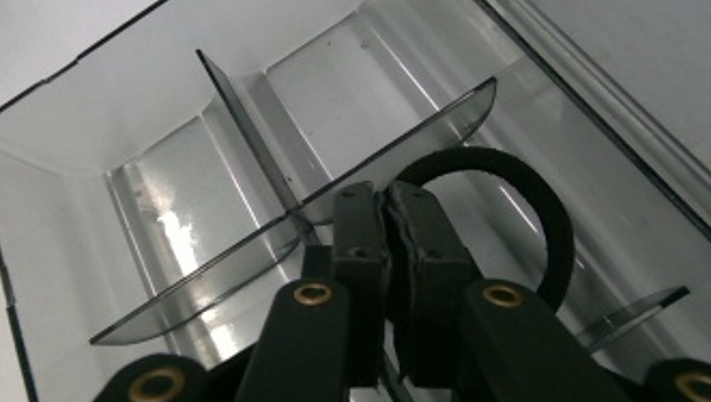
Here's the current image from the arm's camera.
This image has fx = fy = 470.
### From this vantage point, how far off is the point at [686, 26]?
13.0 centimeters, roughly.

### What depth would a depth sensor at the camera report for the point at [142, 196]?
Estimated at 15.1 centimeters.

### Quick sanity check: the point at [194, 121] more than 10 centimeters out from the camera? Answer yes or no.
yes

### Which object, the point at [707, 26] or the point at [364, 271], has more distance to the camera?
It's the point at [707, 26].

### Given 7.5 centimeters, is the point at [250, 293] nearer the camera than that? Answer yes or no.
no

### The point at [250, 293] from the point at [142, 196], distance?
Around 5.2 centimeters, point to point.

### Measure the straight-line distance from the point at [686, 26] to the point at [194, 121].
It's about 14.8 centimeters.

